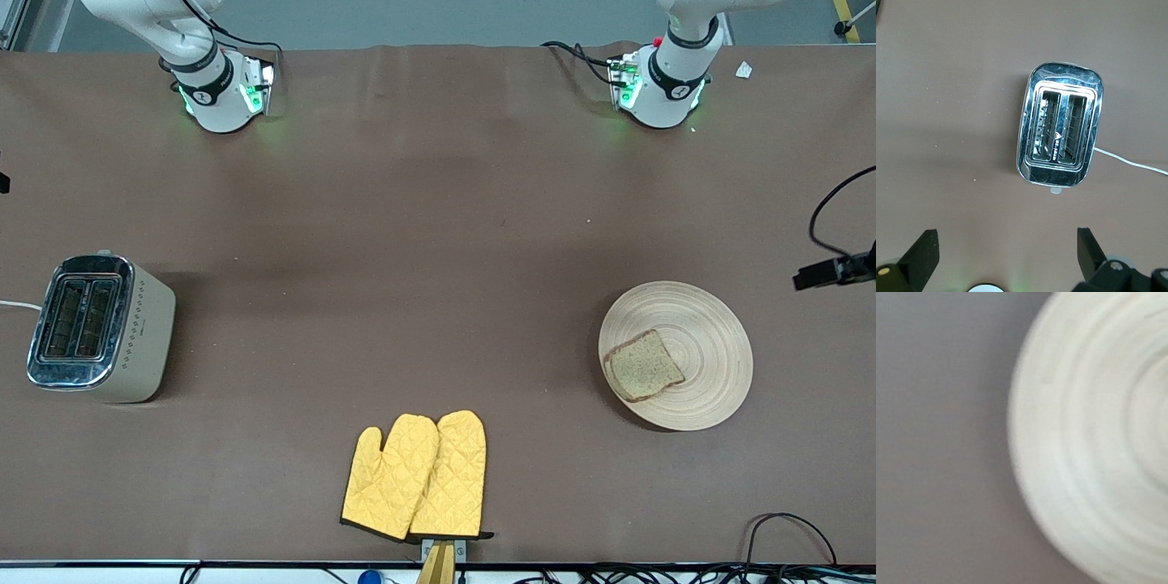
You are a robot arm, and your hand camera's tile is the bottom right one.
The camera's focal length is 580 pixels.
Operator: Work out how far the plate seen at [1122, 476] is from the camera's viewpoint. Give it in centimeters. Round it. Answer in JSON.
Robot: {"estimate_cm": 47}
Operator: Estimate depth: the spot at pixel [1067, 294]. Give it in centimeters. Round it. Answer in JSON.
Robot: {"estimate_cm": 42}
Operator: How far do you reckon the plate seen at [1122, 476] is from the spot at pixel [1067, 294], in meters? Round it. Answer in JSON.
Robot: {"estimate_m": 0.15}
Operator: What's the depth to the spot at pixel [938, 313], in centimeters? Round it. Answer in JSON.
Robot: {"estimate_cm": 47}
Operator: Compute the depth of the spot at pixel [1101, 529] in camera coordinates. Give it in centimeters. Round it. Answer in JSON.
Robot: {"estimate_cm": 47}
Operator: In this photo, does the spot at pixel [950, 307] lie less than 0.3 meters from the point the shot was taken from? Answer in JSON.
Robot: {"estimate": false}
